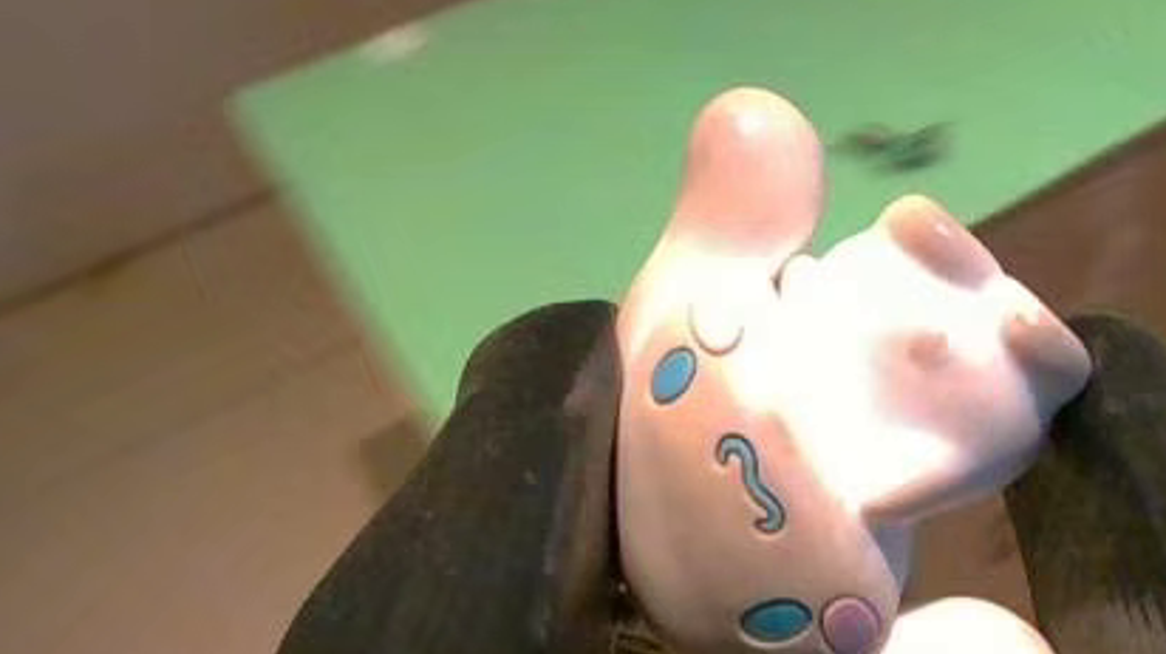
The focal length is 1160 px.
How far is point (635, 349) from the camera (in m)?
0.08
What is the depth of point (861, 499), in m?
0.08
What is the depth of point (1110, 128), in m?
0.54
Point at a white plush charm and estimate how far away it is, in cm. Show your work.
Location: (850, 392)
Edge pixels: (620, 418), (1041, 445)
Size in the image = √((1041 - 620)² + (445 - 418)²) = 422 px
True size ≈ 3.0 cm
Distance from the camera = focal length × true size / size in the image = 1160 × 3.0 / 422 = 8.2 cm
